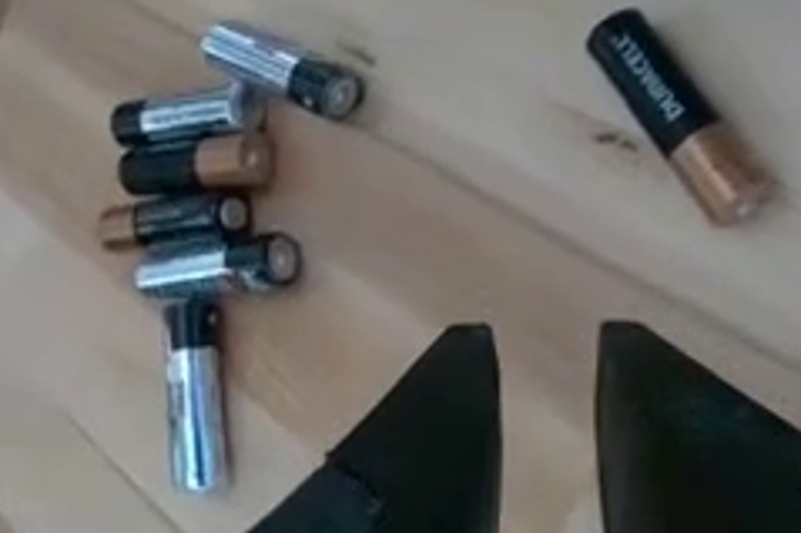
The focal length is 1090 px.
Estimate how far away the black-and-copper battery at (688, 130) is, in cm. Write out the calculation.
Physical span ≈ 5.0 cm
Endpoints: (602, 20), (753, 213)
Span in pixels = √((753 - 602)² + (213 - 20)²) = 245 px
Distance = focal length · physical span / span in pixels = 1090 · 5.0 / 245 = 22.2 cm
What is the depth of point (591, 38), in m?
0.23
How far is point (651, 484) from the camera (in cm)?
8.2
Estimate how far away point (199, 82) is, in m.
0.31
